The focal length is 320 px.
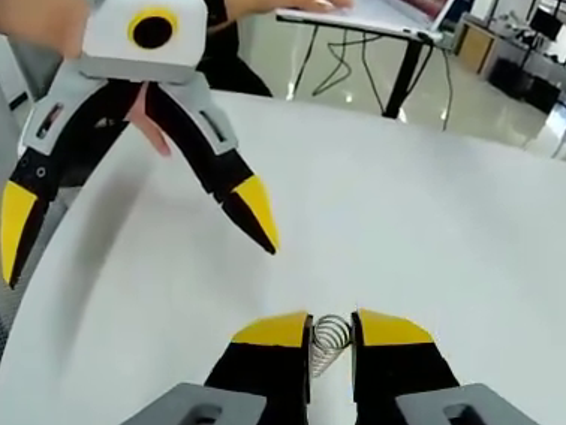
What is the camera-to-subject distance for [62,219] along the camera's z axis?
252 millimetres

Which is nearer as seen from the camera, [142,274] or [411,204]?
[142,274]

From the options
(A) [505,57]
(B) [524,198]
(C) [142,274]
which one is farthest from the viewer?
(A) [505,57]

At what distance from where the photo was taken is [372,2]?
0.524m

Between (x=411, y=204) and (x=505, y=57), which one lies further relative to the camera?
(x=505, y=57)

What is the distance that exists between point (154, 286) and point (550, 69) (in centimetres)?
564.8

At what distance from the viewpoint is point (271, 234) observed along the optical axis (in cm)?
19.6

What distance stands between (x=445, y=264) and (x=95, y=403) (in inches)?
12.27

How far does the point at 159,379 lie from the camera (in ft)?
0.569

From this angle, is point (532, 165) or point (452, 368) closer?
point (452, 368)

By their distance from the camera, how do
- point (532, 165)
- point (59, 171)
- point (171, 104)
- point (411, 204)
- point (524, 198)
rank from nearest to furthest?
point (59, 171)
point (171, 104)
point (411, 204)
point (524, 198)
point (532, 165)

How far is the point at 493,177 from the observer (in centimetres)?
40.4

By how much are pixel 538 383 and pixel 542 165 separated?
0.489 m

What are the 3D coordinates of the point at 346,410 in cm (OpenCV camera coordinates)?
(3.6, 13.0, 17.4)

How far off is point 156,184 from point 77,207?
0.086 metres

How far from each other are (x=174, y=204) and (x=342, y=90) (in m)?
2.453

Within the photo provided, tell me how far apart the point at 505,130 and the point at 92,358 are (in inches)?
141.84

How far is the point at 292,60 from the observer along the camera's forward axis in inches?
109.76

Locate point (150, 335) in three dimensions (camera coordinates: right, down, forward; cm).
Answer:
(-9.2, 8.6, 19.4)

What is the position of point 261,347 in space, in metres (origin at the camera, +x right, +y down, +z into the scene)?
(-0.007, 0.040, 0.088)

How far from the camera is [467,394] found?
5.2cm

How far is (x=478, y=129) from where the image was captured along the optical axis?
251.4cm

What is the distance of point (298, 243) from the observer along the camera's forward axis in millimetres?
273
